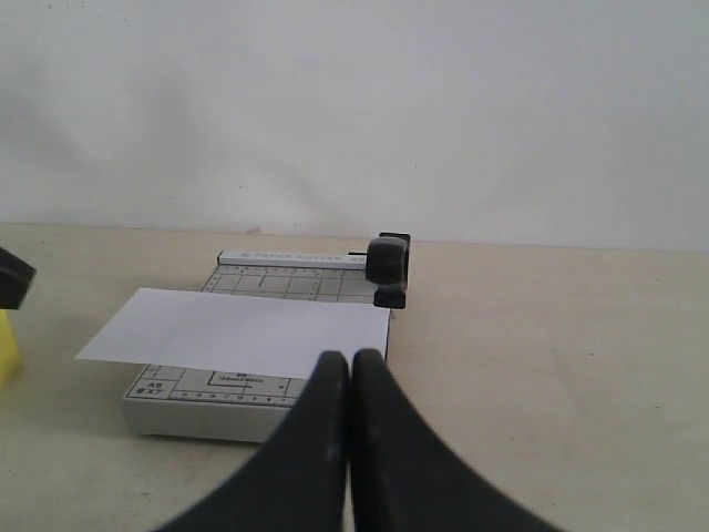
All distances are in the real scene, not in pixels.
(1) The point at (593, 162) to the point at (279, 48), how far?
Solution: About 37.7 cm
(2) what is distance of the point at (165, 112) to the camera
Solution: About 66.4 cm
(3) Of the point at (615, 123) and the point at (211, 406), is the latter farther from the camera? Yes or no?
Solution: No
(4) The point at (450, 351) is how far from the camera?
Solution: About 49.2 cm
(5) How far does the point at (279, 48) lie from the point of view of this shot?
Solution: About 61.2 cm
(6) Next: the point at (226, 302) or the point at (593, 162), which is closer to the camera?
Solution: The point at (226, 302)
